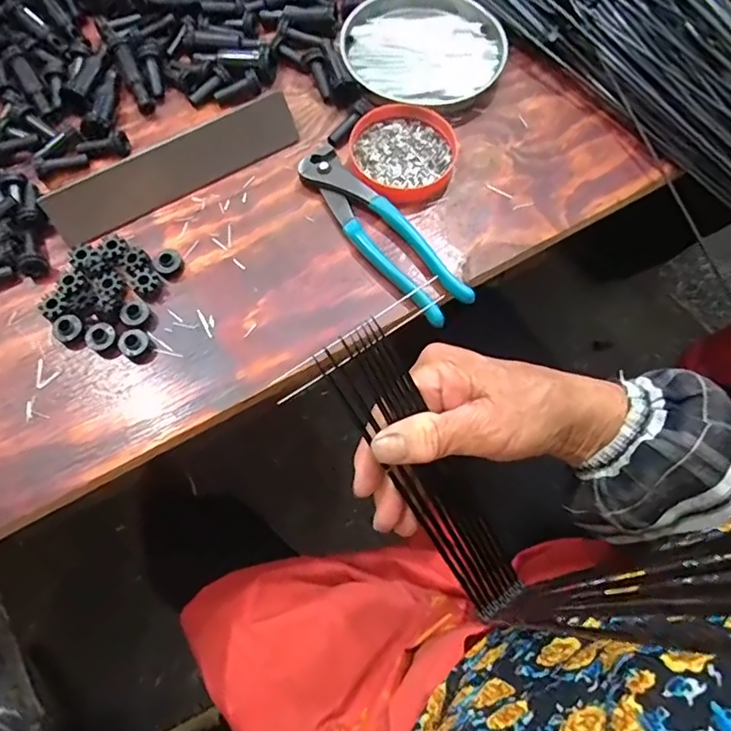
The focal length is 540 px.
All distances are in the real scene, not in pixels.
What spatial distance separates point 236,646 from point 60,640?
798 millimetres

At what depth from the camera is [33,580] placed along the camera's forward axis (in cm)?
107.2

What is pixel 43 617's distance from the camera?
1.042 m

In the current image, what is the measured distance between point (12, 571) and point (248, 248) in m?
1.011

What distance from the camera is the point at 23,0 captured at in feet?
1.507

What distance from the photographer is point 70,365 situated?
0.355 metres

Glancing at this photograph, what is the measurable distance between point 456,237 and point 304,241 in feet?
0.366

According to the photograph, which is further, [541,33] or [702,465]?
[541,33]

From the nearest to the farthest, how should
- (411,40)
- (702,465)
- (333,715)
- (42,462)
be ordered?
(702,465), (42,462), (333,715), (411,40)

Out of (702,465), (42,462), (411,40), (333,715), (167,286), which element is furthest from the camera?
(411,40)

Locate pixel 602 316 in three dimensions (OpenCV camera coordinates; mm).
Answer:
(553, -115, 1258)

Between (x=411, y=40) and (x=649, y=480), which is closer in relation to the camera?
(x=649, y=480)

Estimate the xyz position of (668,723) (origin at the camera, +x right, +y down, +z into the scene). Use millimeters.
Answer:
(103, 121, 183)

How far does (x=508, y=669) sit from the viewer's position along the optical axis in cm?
25.9

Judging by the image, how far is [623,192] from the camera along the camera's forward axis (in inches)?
16.33

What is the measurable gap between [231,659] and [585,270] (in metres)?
1.176

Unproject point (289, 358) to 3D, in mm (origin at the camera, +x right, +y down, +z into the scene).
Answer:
(-51, -5, 361)

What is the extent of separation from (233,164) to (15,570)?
1.020 meters

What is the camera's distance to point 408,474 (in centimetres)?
29.7

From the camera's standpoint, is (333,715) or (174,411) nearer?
(174,411)

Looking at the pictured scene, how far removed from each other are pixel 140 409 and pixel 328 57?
32.3 cm

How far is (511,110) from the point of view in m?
0.443

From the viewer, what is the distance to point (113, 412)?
13.59 inches
